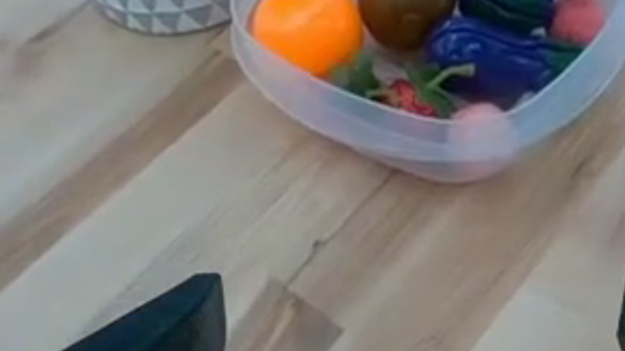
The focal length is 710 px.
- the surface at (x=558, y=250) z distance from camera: 0.284 m
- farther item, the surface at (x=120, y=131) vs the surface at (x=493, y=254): the surface at (x=120, y=131)
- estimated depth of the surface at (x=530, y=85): 0.307 m
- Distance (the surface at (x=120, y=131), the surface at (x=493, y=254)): 0.195 m
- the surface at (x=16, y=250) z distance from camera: 0.325 m
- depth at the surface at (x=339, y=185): 0.320 m
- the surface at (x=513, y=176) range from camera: 0.309 m
